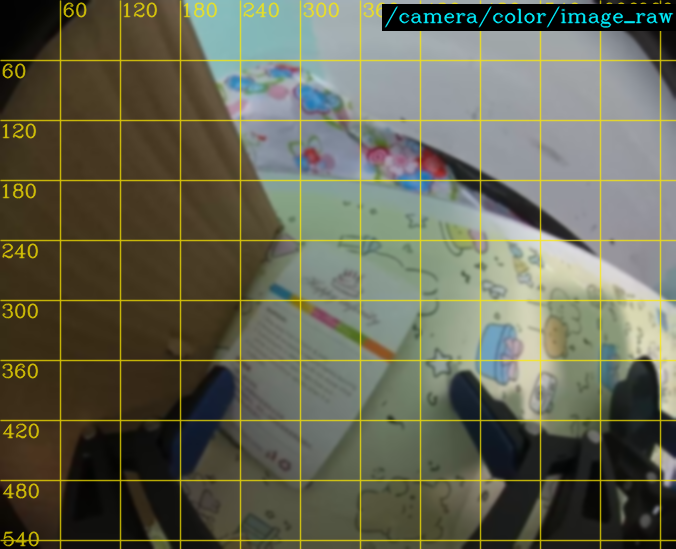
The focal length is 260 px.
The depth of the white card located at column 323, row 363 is 118 millimetres.
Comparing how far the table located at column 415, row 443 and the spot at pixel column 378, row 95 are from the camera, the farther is the spot at pixel column 378, row 95.
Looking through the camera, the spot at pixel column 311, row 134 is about 418 millimetres away.
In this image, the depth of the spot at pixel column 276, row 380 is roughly 117 millimetres.
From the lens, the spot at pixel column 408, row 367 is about 115 millimetres away.
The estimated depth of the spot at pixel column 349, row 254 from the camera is 141 millimetres.
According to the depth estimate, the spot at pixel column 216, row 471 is 99 millimetres from the camera.
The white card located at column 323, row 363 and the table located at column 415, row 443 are 58 millimetres apart.
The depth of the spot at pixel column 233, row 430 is 108 millimetres.
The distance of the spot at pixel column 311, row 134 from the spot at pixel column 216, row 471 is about 498 millimetres.
